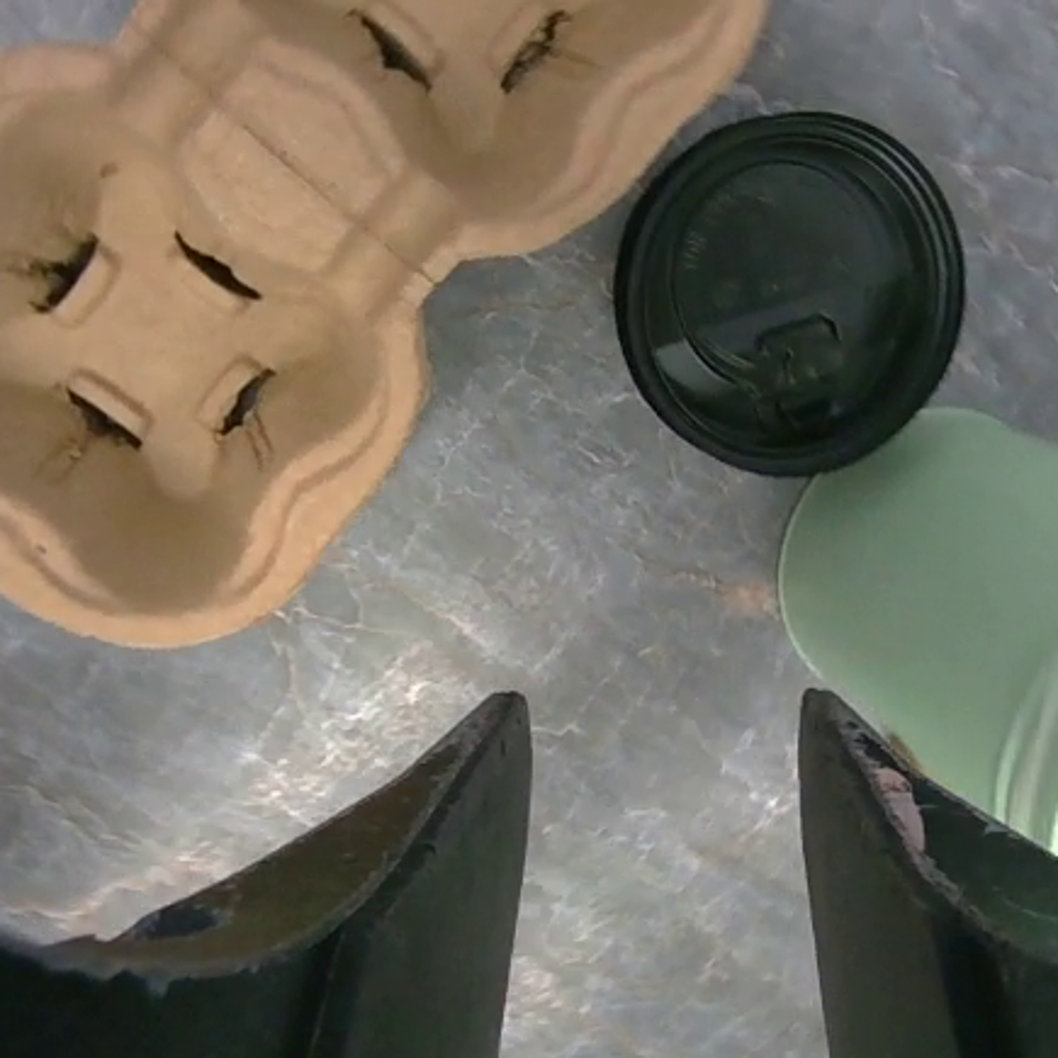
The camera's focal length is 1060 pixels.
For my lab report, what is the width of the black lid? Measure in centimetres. Something like 9.4 centimeters.
